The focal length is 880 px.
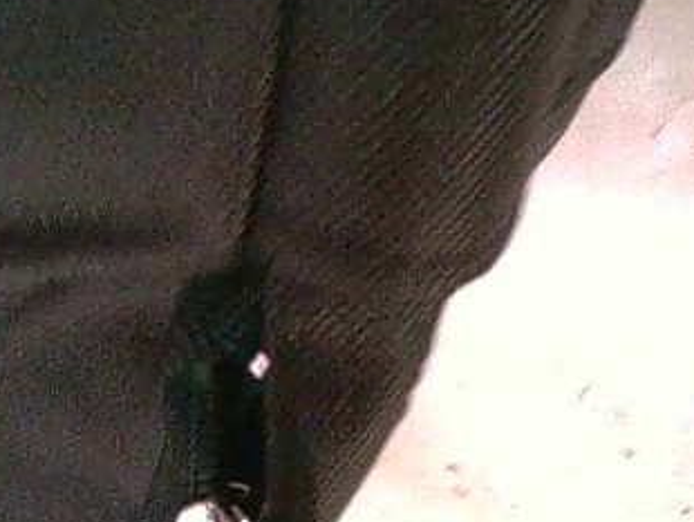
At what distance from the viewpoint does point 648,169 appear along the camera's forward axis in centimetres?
18.7

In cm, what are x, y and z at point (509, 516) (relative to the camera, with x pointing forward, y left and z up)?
(24.9, -4.6, -7.3)

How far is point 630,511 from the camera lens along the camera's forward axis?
0.230 metres

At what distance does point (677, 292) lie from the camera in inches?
7.75

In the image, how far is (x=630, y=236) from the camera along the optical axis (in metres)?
0.195

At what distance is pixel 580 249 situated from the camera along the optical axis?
20.2 cm

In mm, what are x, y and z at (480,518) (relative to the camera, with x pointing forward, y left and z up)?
(253, -39, -75)

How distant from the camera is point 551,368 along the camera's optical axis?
0.721ft

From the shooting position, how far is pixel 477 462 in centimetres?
24.4

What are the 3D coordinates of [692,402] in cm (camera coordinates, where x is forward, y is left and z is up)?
(20.7, -8.2, -3.4)

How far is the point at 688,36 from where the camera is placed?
0.567 feet

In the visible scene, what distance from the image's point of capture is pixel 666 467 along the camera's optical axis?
219 millimetres
